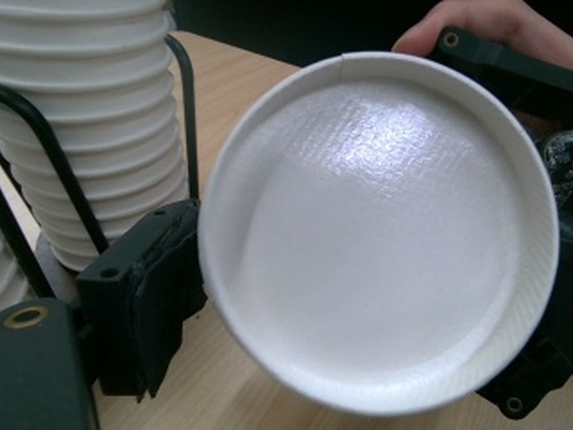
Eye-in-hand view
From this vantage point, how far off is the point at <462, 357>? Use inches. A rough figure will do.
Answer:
~3 in
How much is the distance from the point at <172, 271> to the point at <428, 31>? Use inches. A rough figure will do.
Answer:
~4 in
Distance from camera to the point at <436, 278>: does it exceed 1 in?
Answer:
yep
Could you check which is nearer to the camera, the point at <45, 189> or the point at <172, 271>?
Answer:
the point at <172, 271>
